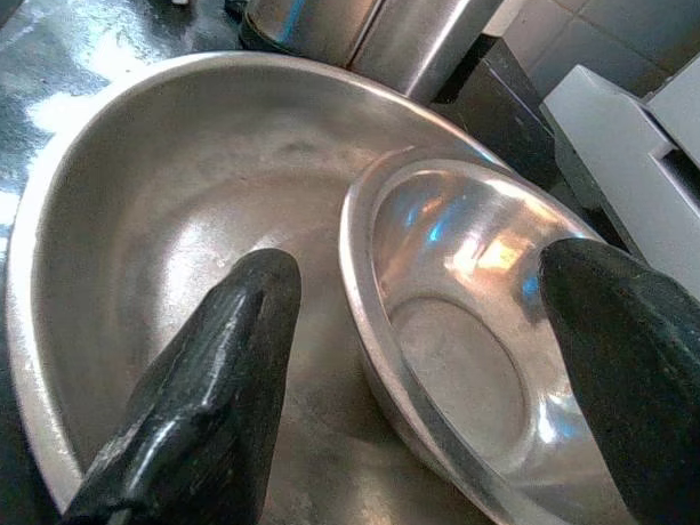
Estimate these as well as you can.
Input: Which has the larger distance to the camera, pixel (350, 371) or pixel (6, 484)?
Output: Pixel (350, 371) is further.
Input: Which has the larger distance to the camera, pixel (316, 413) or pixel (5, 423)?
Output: Pixel (316, 413) is further.
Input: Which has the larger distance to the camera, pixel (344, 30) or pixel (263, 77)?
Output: Pixel (344, 30) is further.
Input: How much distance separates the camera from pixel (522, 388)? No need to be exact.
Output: Around 16 cm.
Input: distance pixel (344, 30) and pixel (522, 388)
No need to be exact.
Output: 17 cm or so.
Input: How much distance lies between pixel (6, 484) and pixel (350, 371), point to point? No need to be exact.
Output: Roughly 8 cm in a straight line.
